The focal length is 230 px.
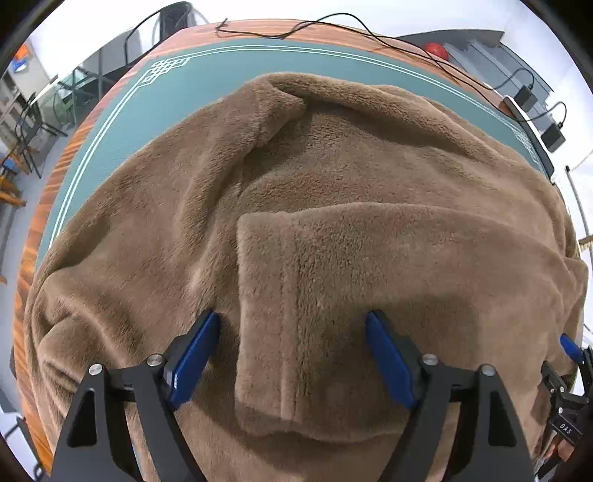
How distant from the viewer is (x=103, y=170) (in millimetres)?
154

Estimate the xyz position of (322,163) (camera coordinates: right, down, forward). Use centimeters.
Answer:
(1.9, -5.7, 13.5)

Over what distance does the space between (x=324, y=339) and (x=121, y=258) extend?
0.434 ft

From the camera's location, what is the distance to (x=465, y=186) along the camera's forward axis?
13.5 cm

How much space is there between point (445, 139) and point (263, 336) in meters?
0.191

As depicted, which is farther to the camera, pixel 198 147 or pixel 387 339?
pixel 198 147

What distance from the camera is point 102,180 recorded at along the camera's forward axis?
0.151m

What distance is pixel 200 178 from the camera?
119 mm

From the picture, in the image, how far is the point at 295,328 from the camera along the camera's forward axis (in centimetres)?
10.0

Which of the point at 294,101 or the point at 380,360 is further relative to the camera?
the point at 294,101

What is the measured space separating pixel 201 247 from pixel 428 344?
5.39 inches

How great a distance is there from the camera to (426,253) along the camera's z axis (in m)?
0.115

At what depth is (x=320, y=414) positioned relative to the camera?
0.308 ft

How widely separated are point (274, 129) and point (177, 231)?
8.5 centimetres

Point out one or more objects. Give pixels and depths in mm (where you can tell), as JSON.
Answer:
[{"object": "red ball", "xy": [437, 50]}, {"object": "brown fleece garment", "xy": [334, 178], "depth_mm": 132}]

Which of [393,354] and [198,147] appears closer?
[393,354]

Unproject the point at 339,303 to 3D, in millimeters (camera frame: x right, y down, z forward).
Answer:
(23, 24, 107)

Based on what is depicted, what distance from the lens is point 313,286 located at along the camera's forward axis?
10.6cm
